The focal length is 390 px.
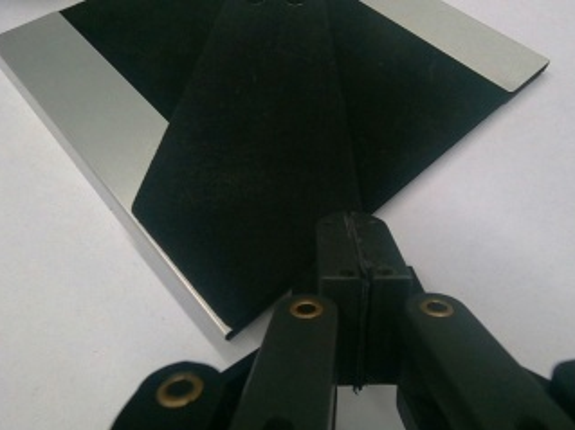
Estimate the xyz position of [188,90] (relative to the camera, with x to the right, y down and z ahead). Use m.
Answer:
(-0.035, -0.044, 0.142)

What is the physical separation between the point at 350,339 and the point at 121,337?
0.065 m

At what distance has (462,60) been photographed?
15.7 cm

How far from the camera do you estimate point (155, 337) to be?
0.346 ft

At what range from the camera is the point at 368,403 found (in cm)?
8.5

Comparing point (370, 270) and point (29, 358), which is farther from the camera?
point (29, 358)

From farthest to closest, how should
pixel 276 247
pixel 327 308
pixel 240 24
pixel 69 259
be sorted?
pixel 240 24
pixel 69 259
pixel 276 247
pixel 327 308

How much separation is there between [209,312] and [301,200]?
36mm

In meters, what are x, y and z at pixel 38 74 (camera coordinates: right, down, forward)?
(-0.096, -0.055, 0.158)

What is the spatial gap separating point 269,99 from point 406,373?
10.1 centimetres

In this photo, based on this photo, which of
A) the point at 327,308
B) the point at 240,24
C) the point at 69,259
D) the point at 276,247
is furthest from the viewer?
the point at 240,24

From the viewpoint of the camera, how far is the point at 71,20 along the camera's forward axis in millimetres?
173

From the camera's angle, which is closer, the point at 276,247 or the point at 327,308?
the point at 327,308

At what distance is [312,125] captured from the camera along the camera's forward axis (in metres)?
0.128

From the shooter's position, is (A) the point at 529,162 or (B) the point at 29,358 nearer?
(B) the point at 29,358

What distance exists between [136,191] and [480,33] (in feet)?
0.512

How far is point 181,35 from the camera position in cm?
16.7

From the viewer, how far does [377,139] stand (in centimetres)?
12.3

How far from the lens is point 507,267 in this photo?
111mm

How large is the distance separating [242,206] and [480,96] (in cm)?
10.5

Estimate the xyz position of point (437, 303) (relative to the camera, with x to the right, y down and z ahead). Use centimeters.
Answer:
(2.7, 1.6, 6.8)

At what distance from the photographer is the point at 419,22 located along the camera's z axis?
16.9 centimetres

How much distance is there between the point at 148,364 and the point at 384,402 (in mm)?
59
